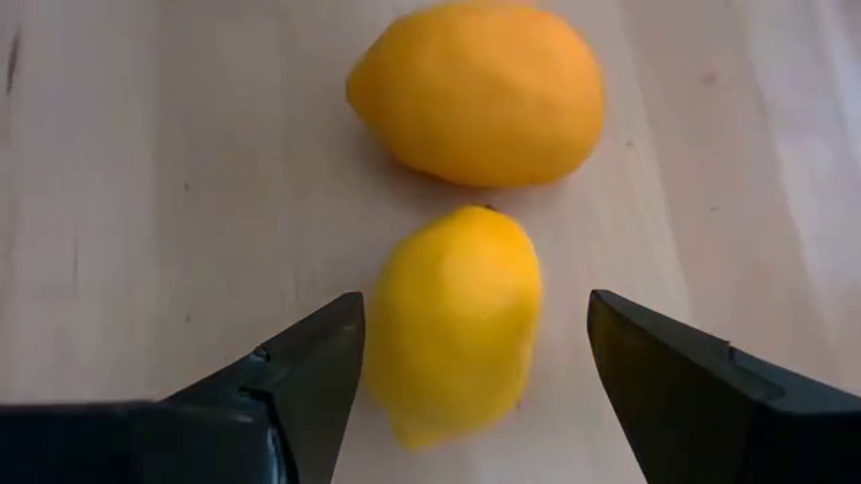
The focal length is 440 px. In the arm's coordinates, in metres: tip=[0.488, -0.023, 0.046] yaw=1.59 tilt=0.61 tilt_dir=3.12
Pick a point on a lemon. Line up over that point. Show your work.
Lemon: pixel (454, 324)
Going straight down, the gripper lands at: (471, 314)
Offset right in the picture ≈ -0.005 m
Offset up in the picture ≈ -0.003 m
Picture right, in the arm's axes = (cos(yaw), sin(yaw)) = (cos(1.59), sin(1.59)) = (-0.019, 1.000)
Picture up, in the arm's axes = (-sin(yaw), cos(yaw)) = (-1.000, -0.019)
Move = offset right * picture right + offset up * picture up = -0.005 * (-0.019, 1.000) + (-0.003) * (-1.000, -0.019) = (0.003, -0.005) m
New position = tip + move = (0.488, -0.023) + (0.003, -0.005) = (0.491, -0.028) m
Distance to move = sqrt(0.003^2 + (-0.005)^2) = 0.006 m
Lined up to begin with (within 0.02 m)? 0.006 < 0.02, so yes
